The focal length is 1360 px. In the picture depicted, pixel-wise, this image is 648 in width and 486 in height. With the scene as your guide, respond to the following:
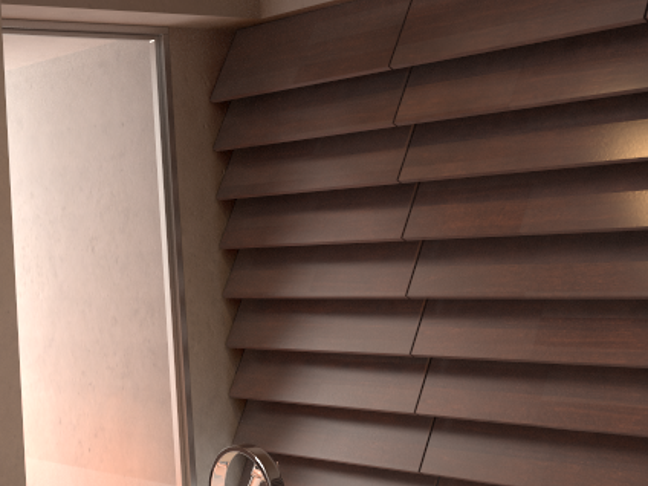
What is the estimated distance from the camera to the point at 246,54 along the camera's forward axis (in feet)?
17.0

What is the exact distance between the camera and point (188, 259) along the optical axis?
16.9ft

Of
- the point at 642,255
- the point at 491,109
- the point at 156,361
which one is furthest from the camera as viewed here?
the point at 156,361

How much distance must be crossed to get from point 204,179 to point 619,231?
1782 mm

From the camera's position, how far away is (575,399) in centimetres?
410

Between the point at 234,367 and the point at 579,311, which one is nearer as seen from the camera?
the point at 579,311

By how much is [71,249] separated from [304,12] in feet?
4.06

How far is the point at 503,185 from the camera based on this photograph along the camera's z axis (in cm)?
429

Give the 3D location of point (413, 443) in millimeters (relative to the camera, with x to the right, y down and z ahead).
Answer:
(289, 659, 4600)

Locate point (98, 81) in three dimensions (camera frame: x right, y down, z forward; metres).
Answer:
(-0.83, -0.59, 4.93)

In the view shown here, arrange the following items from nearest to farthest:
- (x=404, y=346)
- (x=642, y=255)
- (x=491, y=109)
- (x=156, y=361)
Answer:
1. (x=642, y=255)
2. (x=491, y=109)
3. (x=404, y=346)
4. (x=156, y=361)

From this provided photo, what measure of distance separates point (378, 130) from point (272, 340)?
0.90m

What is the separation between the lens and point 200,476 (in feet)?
16.9

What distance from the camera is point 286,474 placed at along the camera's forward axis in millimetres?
5104

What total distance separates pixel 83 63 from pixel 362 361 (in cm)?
147

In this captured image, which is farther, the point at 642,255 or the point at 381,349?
the point at 381,349

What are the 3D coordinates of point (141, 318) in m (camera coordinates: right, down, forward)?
(-0.68, 0.28, 5.03)

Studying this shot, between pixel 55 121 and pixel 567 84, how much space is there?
1.85 metres

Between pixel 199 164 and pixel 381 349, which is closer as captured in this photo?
pixel 381 349

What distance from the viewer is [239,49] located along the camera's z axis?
525cm

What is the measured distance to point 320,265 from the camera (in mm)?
4905

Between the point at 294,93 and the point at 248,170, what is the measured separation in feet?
1.19

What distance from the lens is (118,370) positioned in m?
4.96
